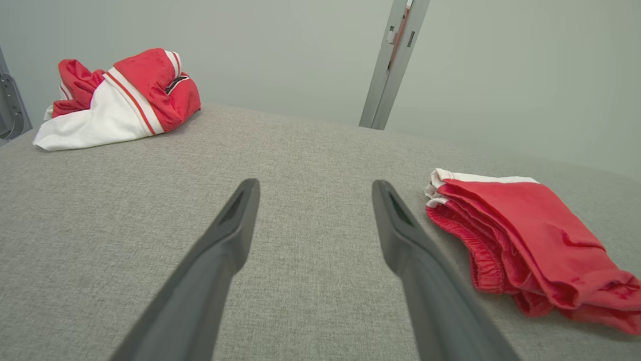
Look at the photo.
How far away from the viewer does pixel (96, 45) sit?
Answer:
About 63.9cm from the camera.
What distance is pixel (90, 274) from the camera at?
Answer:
Roughly 17.8cm.
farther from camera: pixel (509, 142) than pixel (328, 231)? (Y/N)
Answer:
Y
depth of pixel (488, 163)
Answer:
Somewhere near 43.2cm.
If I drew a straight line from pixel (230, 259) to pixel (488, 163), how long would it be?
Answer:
Around 45.5cm, point to point.
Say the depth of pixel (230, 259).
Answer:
About 7.6cm from the camera.
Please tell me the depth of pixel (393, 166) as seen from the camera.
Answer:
The camera is 35.9cm from pixel (393, 166).
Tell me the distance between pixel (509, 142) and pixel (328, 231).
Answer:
It comes to 80.8cm.
